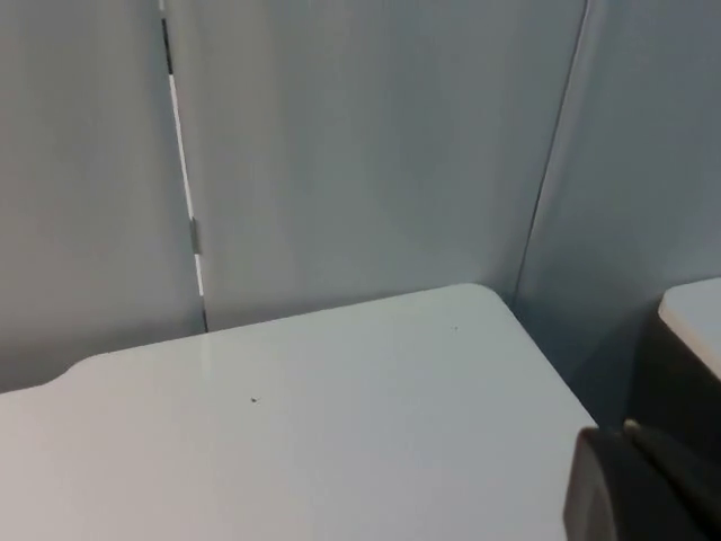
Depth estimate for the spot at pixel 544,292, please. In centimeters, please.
92.5
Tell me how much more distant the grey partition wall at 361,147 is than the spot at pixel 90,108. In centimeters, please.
9.9
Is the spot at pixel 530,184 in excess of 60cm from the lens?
Yep.
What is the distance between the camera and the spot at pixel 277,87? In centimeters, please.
63.8
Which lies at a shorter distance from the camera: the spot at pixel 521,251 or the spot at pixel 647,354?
spot at pixel 521,251
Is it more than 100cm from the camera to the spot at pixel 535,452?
Nope.
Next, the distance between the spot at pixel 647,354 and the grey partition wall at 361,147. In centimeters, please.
61.7
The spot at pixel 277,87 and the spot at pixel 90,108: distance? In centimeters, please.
16.5
